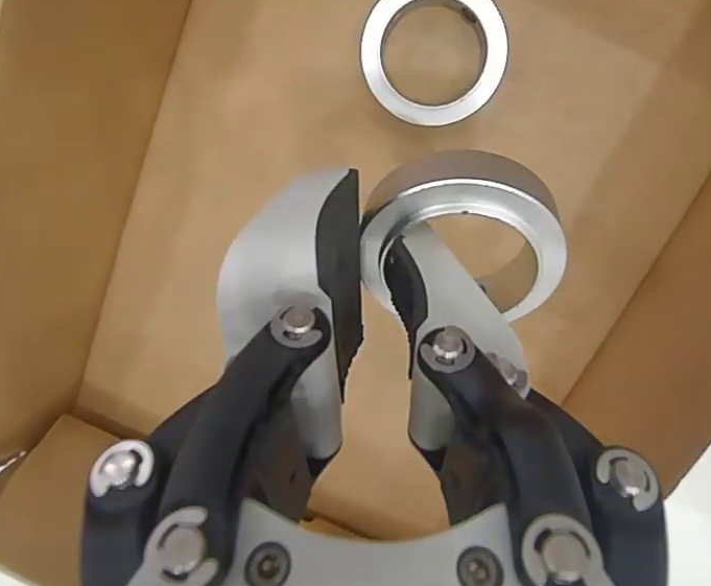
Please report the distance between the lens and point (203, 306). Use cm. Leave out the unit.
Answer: 22.3
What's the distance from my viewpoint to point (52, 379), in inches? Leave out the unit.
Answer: 9.1
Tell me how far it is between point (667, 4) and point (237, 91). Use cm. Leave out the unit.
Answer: 15.7
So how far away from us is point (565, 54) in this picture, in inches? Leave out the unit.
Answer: 6.4
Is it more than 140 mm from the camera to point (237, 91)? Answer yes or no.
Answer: yes
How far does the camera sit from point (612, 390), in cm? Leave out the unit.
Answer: 19.1
